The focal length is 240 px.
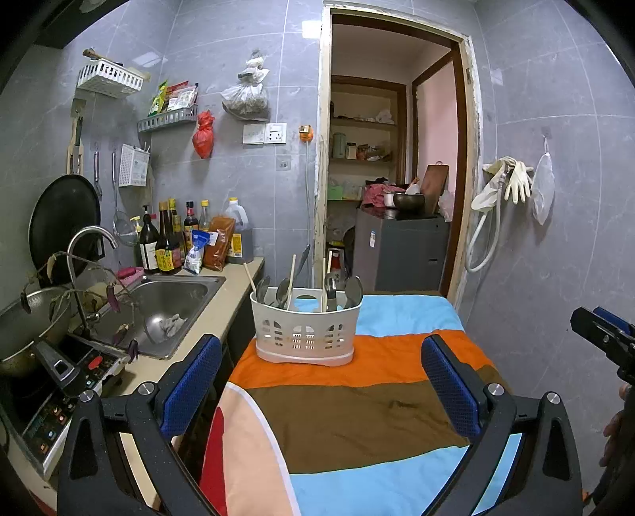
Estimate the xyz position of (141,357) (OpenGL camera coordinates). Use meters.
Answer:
(-0.365, -0.185, -0.380)

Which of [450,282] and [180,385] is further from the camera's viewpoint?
[450,282]

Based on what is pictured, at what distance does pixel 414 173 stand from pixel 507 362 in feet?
5.592

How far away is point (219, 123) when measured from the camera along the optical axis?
0.803m

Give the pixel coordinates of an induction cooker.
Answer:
(44, 401)

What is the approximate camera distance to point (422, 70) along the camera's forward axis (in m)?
1.413

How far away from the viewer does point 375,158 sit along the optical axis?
82.41 inches

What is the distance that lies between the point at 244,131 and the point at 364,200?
4.443ft

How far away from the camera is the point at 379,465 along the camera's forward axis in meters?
0.230

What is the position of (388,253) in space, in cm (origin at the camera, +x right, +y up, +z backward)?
(41.2, 8.3, -140.3)

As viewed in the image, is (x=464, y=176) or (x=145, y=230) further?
(x=464, y=176)

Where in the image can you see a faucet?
(71, 268)

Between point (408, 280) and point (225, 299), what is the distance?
118.4 cm

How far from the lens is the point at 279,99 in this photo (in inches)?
30.96

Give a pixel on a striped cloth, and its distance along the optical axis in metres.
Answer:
[357,417], 0.313 metres

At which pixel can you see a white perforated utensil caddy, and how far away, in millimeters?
(304,334), 397 millimeters

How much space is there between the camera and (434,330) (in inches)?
21.06

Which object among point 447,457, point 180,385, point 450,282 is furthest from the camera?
point 450,282

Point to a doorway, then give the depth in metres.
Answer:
[393, 159], 2.103 metres

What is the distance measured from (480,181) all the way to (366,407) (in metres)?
1.096

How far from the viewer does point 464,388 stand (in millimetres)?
67

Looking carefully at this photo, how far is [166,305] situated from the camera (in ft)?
2.484

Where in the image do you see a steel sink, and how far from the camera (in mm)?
(159, 314), 744 mm
